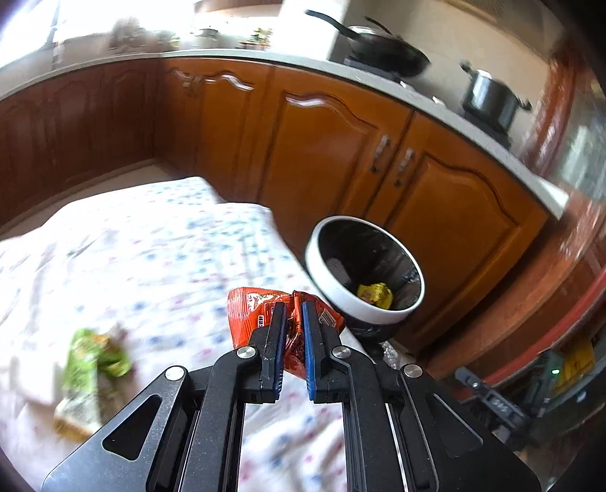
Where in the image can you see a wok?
(386, 52)

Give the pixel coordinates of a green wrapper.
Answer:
[92,352]

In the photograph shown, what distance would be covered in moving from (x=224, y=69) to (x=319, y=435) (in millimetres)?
1037

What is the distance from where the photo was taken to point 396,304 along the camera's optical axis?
37.7 cm

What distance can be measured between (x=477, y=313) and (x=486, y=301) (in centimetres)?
5.1

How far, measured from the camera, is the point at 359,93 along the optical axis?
18.89 inches

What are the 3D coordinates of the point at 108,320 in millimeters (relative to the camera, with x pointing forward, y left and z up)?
(189, 201, -79)

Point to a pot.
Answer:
[492,98]

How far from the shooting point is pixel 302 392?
0.200m

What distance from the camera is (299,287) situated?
0.960ft

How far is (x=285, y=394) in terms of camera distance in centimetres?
19.4

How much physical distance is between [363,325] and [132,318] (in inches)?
10.91

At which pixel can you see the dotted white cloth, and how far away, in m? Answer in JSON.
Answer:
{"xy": [152, 265], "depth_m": 0.257}

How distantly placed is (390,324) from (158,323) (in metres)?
0.287

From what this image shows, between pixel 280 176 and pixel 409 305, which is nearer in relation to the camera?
pixel 409 305

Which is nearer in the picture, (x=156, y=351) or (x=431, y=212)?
(x=156, y=351)

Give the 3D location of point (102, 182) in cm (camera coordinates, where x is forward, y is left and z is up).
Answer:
(104.2, 116.1, 40.8)

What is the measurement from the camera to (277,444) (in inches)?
6.07

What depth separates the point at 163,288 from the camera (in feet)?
0.791

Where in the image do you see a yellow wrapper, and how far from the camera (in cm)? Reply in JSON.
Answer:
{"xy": [373, 294], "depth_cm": 37.4}

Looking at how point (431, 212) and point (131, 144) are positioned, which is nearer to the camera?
point (431, 212)

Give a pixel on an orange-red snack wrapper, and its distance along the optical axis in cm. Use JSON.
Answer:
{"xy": [247, 307], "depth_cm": 11.6}

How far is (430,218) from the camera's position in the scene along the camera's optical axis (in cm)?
52.6
